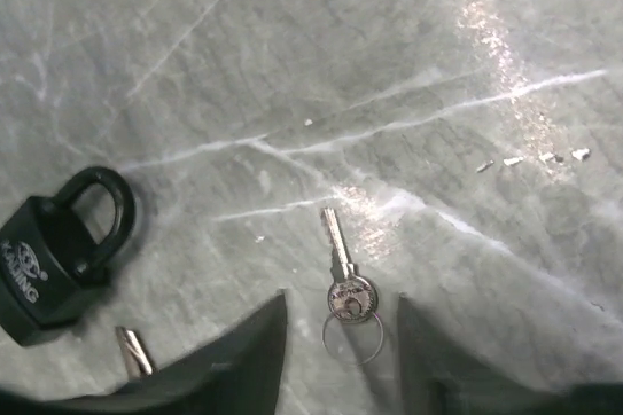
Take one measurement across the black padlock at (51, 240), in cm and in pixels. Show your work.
True size ~ 5.2 cm
Edges: (20, 206), (100, 293)
Size in the image = sqrt((100 - 20)**2 + (293 - 206)**2) = 118 px
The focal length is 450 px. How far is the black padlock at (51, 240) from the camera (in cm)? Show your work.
Depth = focal length * true size / size in the image = 450 * 5.2 / 118 = 19.8 cm
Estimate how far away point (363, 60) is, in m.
0.16
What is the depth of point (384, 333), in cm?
16.6
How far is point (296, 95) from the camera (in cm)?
17.1
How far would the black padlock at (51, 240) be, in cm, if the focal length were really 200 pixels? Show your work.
Depth = focal length * true size / size in the image = 200 * 5.2 / 118 = 8.8 cm
